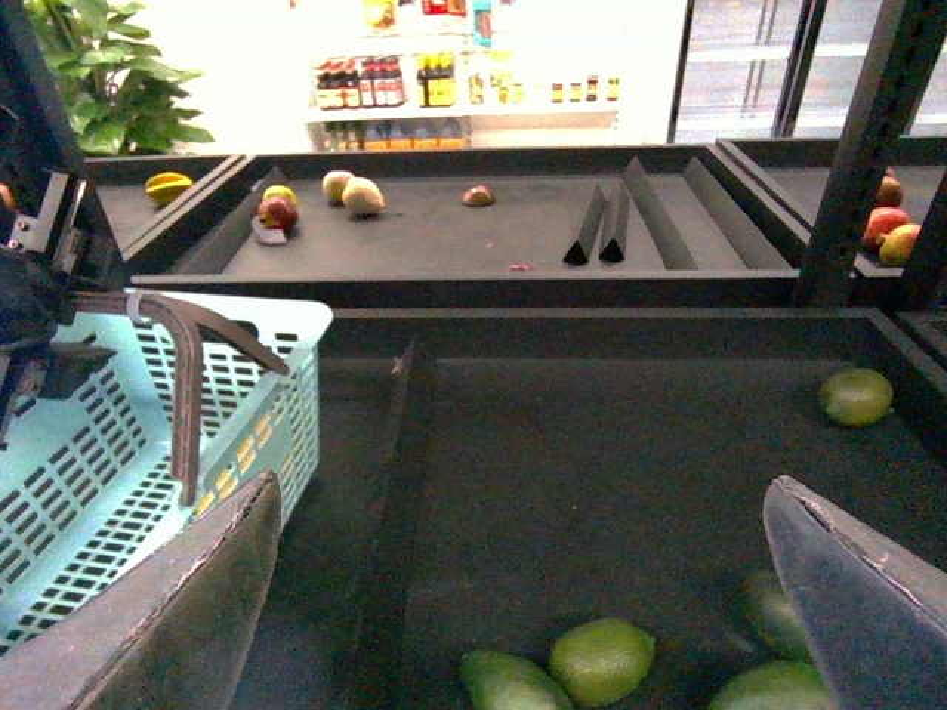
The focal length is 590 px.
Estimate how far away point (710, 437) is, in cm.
69.8
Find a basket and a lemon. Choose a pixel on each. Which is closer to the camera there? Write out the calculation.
Basket: at (91, 494), depth ≈ 61.0 cm
Lemon: at (855, 395), depth ≈ 67.6 cm
Depths: 61.0 < 67.6
Closer: basket
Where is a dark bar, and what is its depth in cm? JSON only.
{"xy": [909, 36], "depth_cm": 59.5}
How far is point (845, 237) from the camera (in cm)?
76.0
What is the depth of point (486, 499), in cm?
63.2
